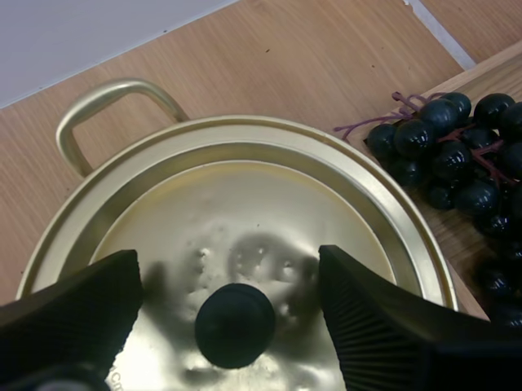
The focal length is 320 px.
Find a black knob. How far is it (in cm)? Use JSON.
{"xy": [235, 325], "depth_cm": 9.6}
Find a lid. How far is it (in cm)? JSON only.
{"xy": [245, 204], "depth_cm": 13.7}
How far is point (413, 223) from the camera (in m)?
0.134
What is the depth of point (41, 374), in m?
0.068
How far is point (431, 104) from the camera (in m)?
0.176
